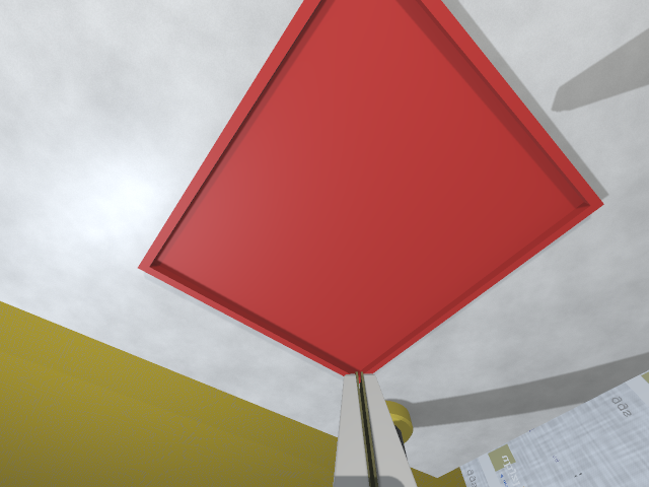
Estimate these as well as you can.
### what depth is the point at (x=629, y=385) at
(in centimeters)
45.3

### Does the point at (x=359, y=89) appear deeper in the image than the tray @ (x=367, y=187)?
No.

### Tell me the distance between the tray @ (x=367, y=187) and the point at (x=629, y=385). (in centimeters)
53.4

